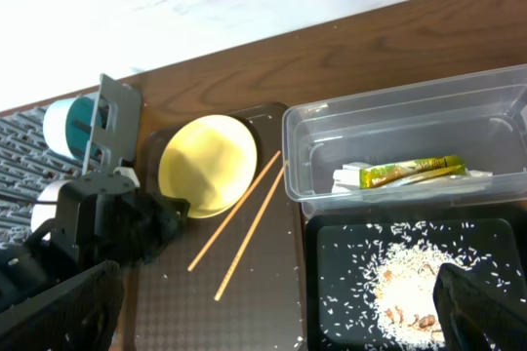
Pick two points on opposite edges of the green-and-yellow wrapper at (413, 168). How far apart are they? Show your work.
Real span ≈ 12.9 cm
Opposite edges: (360, 179), (461, 159)
Span in pixels = √((461 − 360)² + (179 − 159)²) = 103 px
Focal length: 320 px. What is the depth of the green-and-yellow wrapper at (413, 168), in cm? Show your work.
Distance from the camera = focal length × real span / span in pixels = 320 × 12.9 / 103 = 40.1 cm
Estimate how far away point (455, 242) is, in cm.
40.3
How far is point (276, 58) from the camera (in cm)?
59.5
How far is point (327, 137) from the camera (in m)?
0.495
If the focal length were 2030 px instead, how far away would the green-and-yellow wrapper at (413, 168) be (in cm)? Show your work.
Distance from the camera = focal length × real span / span in pixels = 2030 × 12.9 / 103 = 254.2 cm
